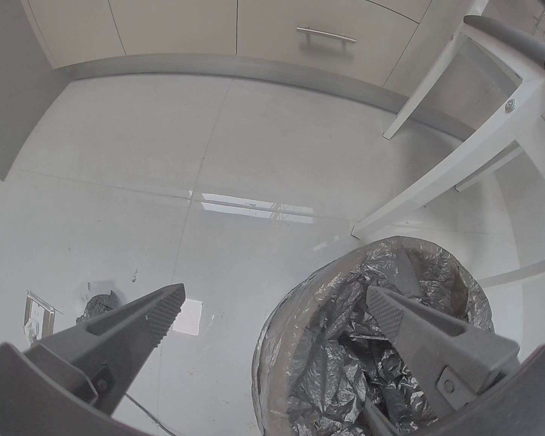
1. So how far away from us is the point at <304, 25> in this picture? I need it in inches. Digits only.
13.4
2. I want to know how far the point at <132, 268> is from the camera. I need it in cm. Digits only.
34.0
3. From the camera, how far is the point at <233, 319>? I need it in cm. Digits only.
33.9
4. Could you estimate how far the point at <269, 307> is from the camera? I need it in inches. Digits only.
14.0
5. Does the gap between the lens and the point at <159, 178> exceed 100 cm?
no
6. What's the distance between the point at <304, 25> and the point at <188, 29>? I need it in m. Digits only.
0.311
